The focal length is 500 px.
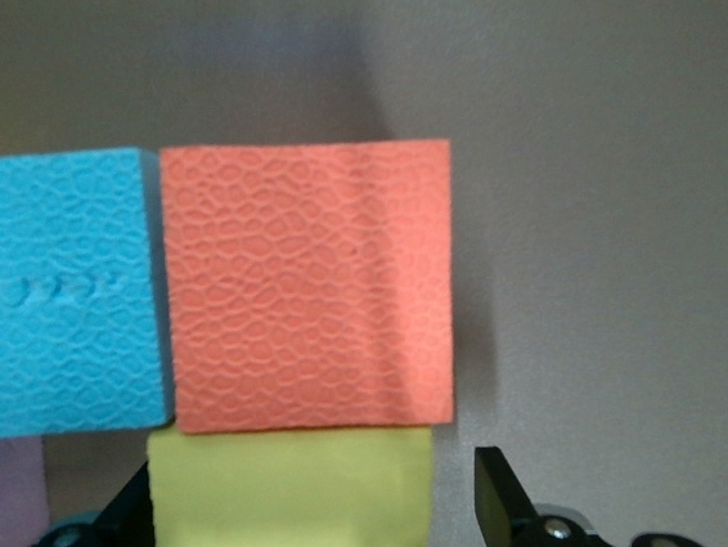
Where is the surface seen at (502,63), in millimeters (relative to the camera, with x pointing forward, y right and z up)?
(162, 45, 69)

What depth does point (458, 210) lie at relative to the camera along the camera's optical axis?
0.544 feet

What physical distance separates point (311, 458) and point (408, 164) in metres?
0.065

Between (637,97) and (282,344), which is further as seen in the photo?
(637,97)

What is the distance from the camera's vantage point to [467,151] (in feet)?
0.539

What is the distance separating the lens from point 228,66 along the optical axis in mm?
160

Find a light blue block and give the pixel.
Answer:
(50, 297)

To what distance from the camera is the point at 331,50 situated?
161mm

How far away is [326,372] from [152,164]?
2.25 inches

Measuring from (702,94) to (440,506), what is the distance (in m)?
0.166

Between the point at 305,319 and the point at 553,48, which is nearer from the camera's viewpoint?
the point at 305,319

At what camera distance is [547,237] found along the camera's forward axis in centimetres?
16.7

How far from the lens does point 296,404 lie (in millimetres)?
104

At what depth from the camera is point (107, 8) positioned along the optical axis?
15.8 centimetres

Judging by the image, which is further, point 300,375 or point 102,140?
point 102,140

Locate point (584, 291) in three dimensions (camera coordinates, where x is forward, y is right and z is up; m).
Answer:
(0.169, 0.075, -0.006)

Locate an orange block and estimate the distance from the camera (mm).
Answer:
(308, 285), 103 mm

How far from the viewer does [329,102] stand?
162mm

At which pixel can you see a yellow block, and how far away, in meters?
(288, 497), 0.107 meters

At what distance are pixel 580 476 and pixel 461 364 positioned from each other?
0.059 meters
